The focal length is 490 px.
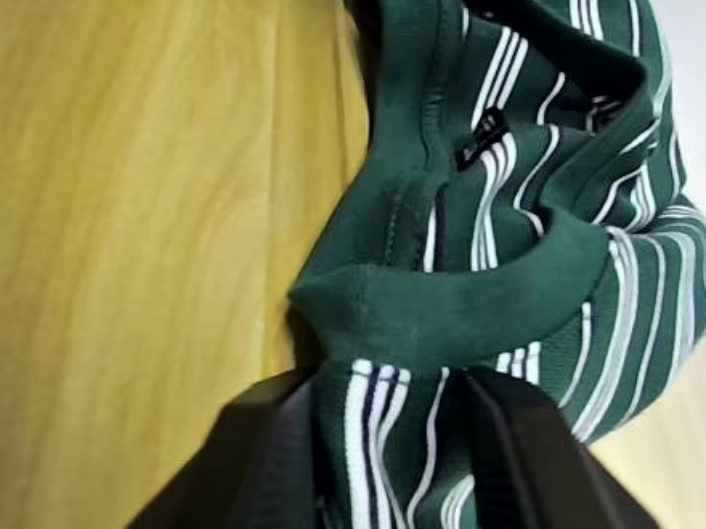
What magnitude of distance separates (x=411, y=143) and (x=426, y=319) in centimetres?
7.6

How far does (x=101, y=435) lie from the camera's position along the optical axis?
0.078m

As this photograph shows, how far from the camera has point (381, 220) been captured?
13.1cm

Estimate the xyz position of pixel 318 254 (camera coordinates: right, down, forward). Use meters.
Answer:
(-0.009, -0.002, 0.125)

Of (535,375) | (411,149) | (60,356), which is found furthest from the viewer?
(411,149)

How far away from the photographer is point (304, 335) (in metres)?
0.115

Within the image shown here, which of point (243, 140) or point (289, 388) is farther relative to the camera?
point (243, 140)

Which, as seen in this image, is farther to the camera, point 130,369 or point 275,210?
point 275,210

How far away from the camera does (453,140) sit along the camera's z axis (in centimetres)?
16.6

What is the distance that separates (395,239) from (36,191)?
0.242 ft

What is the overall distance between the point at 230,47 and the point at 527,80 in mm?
96

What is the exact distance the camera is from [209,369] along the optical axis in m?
0.096

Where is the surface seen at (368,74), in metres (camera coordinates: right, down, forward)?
(0.006, -0.066, 0.183)

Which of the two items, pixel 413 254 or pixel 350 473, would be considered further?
pixel 413 254

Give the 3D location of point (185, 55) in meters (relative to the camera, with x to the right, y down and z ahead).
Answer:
(-0.038, -0.047, 0.124)

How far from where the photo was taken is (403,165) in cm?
15.0

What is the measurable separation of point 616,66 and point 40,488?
18.9cm

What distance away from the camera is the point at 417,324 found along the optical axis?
99 mm

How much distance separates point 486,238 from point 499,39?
0.247 ft

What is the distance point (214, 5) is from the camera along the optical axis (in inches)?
5.43

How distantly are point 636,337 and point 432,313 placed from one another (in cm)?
6.8

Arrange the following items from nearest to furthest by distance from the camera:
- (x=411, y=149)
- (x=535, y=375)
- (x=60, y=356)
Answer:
(x=60, y=356) → (x=535, y=375) → (x=411, y=149)

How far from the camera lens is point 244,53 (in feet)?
0.457
